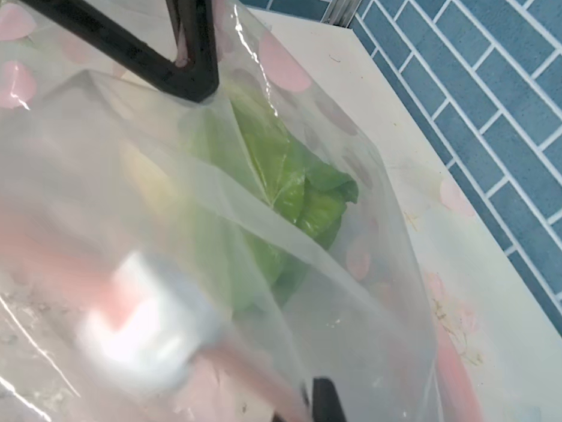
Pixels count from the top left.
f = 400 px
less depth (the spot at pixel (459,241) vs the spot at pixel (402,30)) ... The spot at pixel (459,241)
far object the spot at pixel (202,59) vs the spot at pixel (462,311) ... The spot at pixel (462,311)
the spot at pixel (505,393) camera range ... 347 mm
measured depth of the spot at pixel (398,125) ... 529 mm
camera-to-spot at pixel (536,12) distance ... 404 mm
